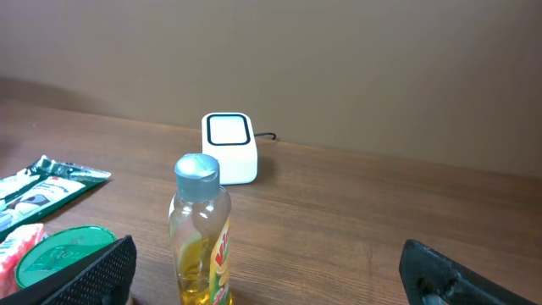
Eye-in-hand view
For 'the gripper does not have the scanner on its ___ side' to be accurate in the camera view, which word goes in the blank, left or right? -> right
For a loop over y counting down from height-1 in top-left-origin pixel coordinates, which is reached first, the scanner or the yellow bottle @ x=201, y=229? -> the yellow bottle
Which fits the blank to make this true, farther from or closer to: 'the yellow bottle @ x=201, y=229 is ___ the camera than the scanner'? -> closer to
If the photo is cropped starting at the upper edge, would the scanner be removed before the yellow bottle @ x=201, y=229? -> yes
